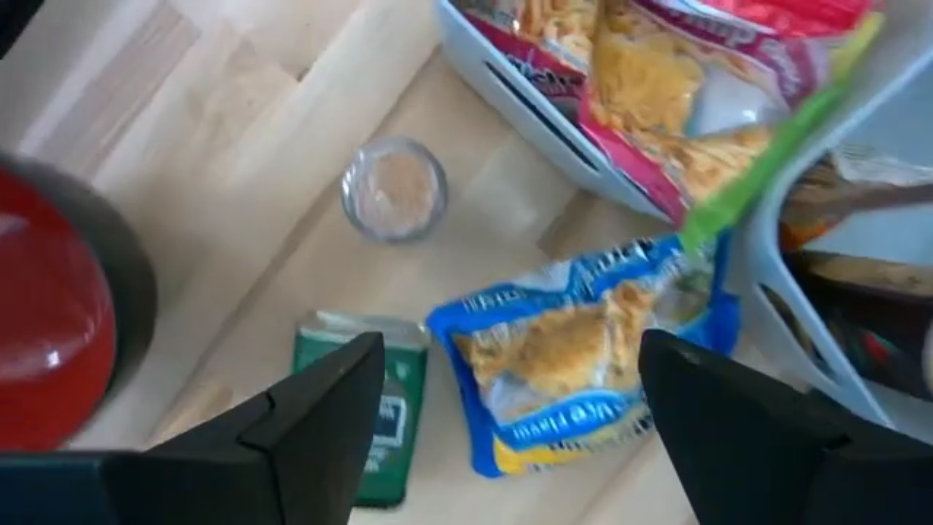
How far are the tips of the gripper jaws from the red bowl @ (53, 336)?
18.8 centimeters.
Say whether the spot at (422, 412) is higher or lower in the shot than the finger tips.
Lower.
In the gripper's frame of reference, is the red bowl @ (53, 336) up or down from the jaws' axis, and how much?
Down by 3.2 centimeters.
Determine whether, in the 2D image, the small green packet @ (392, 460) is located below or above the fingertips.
Below.
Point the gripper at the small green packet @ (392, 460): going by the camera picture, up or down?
Down.
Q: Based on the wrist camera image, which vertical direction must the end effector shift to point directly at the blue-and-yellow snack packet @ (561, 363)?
Down.
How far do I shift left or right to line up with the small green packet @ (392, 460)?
Left by 4.5 centimeters.
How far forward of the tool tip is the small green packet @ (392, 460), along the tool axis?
7.2 centimeters.
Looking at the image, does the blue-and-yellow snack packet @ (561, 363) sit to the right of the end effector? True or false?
True.
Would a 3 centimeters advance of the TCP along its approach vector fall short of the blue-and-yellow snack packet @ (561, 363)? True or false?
True.
